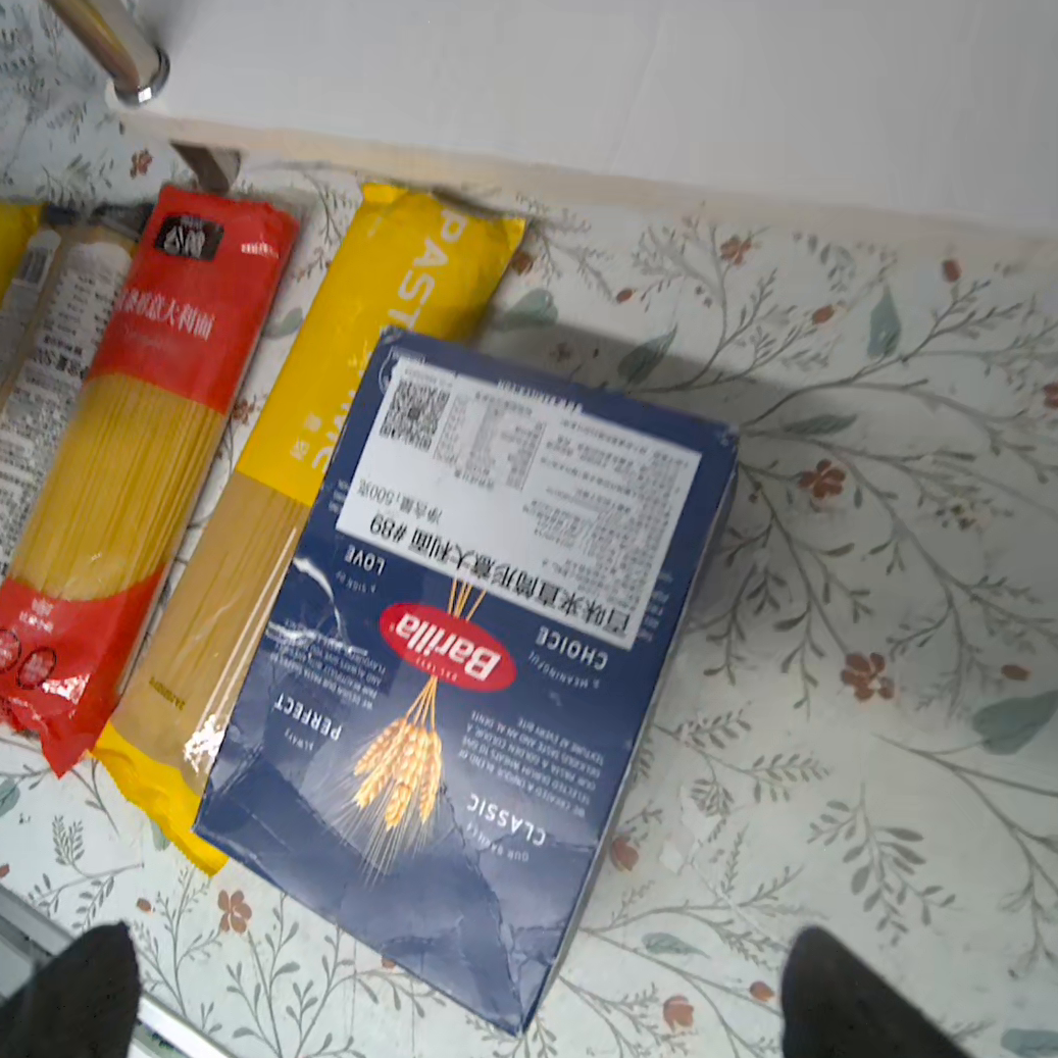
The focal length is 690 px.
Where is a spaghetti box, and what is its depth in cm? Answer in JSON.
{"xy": [429, 746], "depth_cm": 23.4}
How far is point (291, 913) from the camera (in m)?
0.311
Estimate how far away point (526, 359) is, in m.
0.325
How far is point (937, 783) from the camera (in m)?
0.255
